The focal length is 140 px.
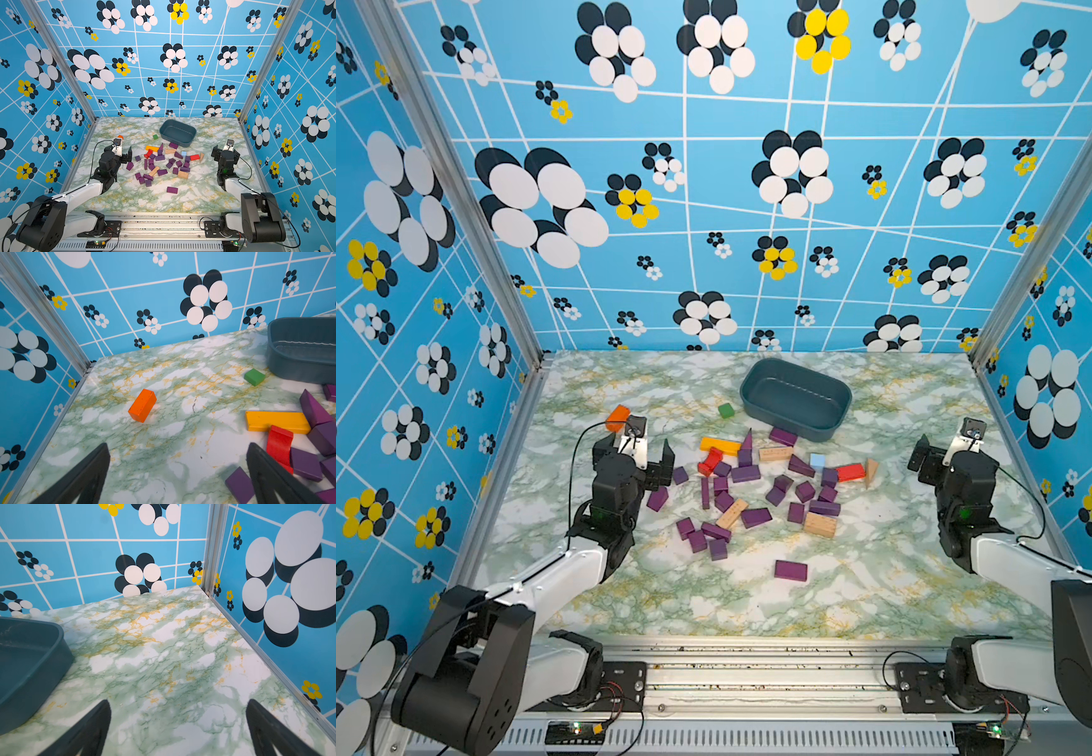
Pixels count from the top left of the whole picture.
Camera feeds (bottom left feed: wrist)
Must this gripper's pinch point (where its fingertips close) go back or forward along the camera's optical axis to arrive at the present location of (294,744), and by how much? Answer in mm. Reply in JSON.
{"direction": "back", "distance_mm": 38}

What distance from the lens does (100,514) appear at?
0.34 meters

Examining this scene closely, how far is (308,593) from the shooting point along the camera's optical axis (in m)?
0.24

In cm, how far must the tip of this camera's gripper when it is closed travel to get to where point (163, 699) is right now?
15.0

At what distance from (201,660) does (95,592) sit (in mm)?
368

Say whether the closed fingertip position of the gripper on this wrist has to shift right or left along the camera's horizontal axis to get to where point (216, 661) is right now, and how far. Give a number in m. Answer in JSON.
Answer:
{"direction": "right", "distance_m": 0.095}

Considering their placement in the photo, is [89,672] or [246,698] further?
[89,672]

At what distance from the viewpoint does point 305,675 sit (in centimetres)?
26.6

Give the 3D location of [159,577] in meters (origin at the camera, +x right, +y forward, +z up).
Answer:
(-0.027, 0.471, 0.167)

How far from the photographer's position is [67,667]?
0.877 ft

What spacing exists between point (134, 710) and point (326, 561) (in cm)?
37.1

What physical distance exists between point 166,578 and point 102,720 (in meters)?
0.45

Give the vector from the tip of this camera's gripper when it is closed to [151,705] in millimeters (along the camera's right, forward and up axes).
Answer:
(-30, 132, -63)

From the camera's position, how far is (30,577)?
14.59 inches

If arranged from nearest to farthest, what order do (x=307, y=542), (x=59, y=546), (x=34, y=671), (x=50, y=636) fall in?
1. (x=34, y=671)
2. (x=307, y=542)
3. (x=50, y=636)
4. (x=59, y=546)

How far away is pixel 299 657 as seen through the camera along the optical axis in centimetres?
27.1

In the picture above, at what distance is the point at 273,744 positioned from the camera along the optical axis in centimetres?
6.6

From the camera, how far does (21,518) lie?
0.30m

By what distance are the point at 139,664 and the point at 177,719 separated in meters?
0.11

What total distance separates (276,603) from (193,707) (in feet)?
0.88

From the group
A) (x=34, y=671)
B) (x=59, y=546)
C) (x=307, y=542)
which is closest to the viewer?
(x=34, y=671)

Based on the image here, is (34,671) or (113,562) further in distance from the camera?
(113,562)

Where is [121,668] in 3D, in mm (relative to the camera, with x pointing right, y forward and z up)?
(-87, 275, -68)

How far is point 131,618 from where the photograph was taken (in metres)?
0.38

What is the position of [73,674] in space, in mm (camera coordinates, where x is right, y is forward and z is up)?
(-173, 266, -75)

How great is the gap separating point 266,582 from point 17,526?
555 millimetres
